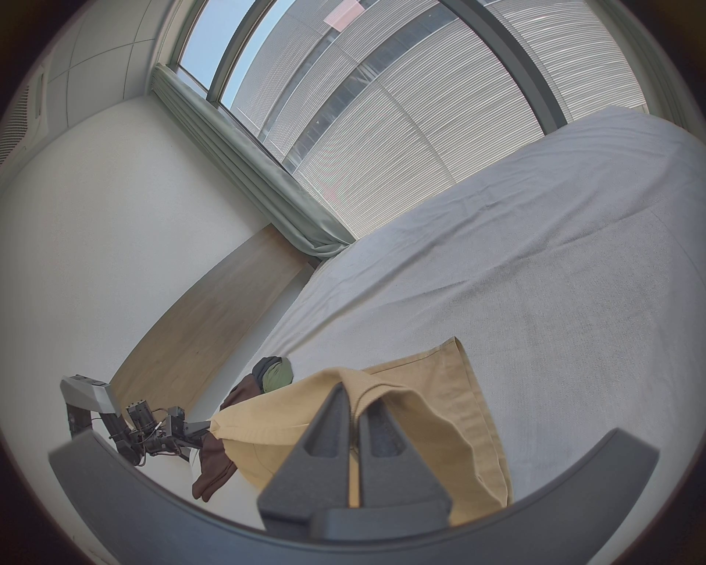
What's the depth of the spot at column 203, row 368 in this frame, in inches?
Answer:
28.9
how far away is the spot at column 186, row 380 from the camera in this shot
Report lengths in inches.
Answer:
26.0
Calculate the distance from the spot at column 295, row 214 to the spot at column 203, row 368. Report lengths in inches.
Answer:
40.5
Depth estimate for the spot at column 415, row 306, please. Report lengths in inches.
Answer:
13.9
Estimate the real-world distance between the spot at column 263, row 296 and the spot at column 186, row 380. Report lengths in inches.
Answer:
24.3
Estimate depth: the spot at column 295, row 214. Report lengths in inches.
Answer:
45.9
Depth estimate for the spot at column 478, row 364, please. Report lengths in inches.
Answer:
7.5
